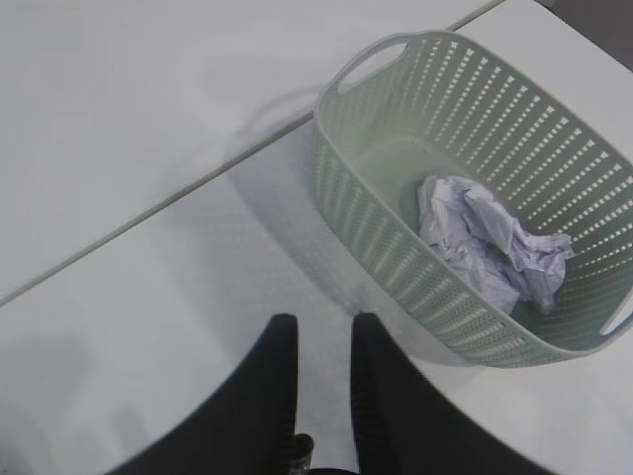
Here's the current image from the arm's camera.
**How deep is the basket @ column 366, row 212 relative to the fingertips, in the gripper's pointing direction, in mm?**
159mm

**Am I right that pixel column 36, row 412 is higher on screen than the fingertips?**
No

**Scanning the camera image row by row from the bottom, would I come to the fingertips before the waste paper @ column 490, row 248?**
Yes

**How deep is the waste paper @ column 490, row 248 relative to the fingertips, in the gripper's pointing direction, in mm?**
214mm

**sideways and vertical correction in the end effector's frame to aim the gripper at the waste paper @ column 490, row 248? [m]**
Right: 0.118m; down: 0.069m

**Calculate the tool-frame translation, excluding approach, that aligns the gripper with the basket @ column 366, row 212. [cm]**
Right: 2.5cm; down: 2.1cm

